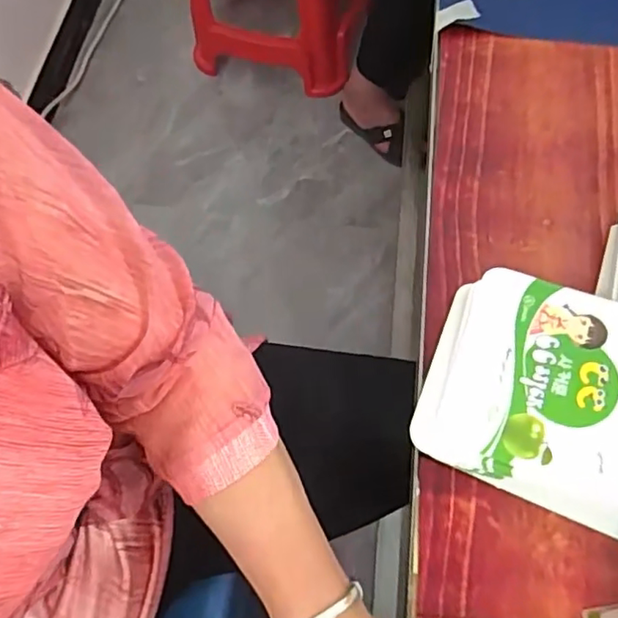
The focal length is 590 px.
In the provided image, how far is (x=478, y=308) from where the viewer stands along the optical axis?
44.3 cm

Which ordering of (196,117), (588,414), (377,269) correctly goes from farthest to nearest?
(196,117)
(377,269)
(588,414)

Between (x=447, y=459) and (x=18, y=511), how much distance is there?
282 millimetres

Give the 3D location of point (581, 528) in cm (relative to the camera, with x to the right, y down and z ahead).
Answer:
(18.8, 15.1, 40.5)

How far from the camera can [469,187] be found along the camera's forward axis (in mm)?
505

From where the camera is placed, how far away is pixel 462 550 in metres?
0.404

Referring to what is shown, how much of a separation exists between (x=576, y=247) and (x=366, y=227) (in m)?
0.701

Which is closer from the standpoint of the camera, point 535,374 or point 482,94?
point 535,374

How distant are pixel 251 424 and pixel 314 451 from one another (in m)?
0.208

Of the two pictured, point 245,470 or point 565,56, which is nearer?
point 245,470

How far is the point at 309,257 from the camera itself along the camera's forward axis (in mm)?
1155

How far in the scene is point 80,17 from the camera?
1.380 metres

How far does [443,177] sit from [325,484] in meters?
0.289

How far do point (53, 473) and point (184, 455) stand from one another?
10.5 centimetres

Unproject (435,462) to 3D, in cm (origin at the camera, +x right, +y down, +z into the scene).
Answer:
(9.1, 10.8, 42.1)

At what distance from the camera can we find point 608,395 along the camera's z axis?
402 mm

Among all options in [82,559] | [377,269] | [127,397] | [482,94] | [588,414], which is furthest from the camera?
[377,269]

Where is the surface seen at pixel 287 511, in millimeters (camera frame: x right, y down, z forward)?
(-11, 111, 333)

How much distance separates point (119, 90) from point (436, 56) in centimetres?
102.5

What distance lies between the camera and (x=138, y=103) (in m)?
1.384

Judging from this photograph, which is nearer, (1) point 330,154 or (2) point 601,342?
(2) point 601,342

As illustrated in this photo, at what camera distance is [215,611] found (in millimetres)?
512

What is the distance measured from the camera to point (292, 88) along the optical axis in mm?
1306
